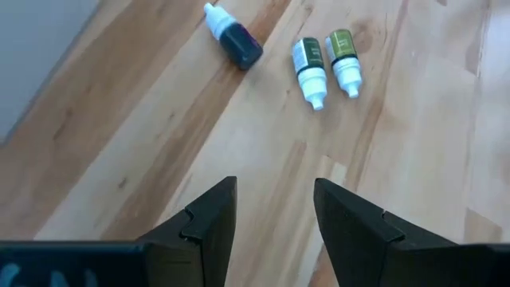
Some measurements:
(1) How far off is the bottle at 241,47 from the hand's fingertips? Give it in millimeters.
Solution: 99 mm
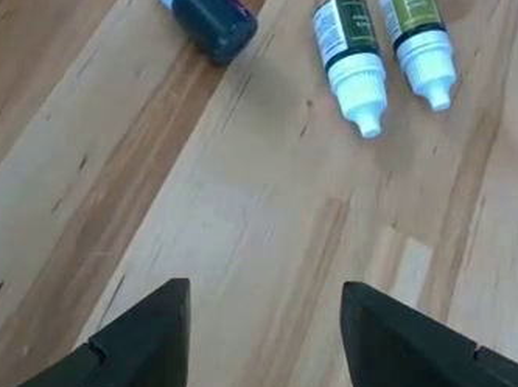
(2) How far off is the bottle at 217,20 from the hand's fingertips? Give it in millimeters.
Solution: 100 mm
